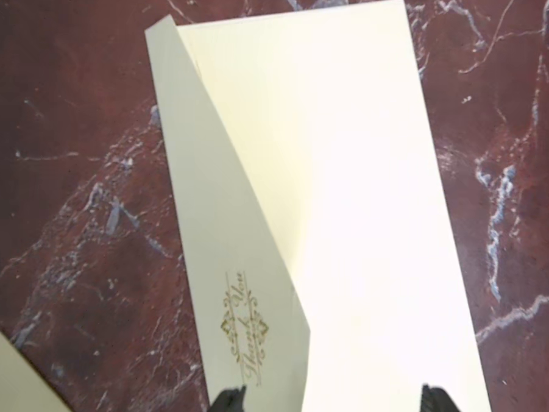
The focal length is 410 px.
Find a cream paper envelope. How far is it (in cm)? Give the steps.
Pixel: (289, 97)
Edges: (192, 298), (454, 247)
Size in pixels = sqrt((454 - 192)**2 + (298 - 247)**2) = 267 px
Real size ~ 11.1 cm
Depth = focal length * real size / size in pixels = 410 * 11.1 / 267 = 17.0 cm
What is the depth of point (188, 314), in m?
0.16
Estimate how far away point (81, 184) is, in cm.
15.6
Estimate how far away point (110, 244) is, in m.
0.16
